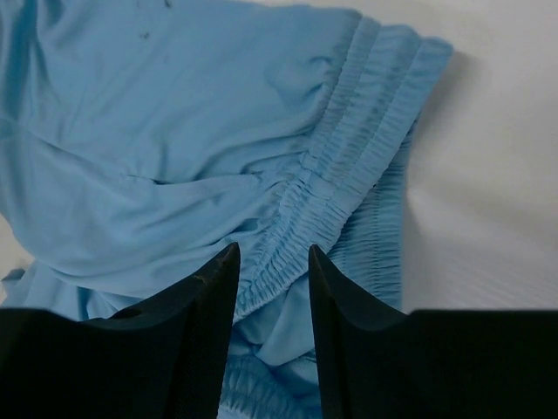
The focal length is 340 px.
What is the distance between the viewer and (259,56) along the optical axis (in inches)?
8.76

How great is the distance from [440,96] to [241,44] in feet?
0.43

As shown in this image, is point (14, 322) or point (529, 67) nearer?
point (14, 322)

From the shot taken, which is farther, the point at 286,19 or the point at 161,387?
the point at 286,19

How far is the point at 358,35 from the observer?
18.7 cm

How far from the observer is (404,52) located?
0.17 m

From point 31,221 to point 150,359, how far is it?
0.37 meters

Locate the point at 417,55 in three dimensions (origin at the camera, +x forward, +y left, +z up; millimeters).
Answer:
(172, -70, 82)

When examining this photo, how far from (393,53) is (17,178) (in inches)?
14.75

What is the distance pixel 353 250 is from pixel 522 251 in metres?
0.09

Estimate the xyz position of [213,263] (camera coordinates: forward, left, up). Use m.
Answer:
(0.117, 0.023, -0.017)

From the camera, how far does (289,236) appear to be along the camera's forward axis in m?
0.22

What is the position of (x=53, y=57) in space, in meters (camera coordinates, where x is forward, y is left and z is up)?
(0.295, 0.199, 0.138)

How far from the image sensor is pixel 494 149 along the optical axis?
0.18 meters

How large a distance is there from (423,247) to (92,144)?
0.28 metres

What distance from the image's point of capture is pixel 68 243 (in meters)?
0.32

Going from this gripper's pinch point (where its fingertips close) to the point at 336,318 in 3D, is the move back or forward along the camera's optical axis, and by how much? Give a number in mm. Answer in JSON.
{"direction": "back", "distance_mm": 77}

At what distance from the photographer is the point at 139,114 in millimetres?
273

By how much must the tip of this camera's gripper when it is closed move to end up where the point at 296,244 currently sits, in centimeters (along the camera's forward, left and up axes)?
(6.6, -1.5, 0.0)

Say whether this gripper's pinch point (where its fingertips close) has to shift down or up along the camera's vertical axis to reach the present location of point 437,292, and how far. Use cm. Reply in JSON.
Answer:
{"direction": "down", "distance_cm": 3.0}

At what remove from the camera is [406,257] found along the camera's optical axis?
21.3 centimetres

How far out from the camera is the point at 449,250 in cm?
20.2

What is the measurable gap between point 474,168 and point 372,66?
0.265 feet

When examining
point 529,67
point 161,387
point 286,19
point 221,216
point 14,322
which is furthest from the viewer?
point 221,216

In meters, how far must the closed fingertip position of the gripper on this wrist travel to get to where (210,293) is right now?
0.06

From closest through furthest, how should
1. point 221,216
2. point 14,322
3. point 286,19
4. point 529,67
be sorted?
point 14,322
point 529,67
point 286,19
point 221,216

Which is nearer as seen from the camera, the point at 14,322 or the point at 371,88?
the point at 14,322
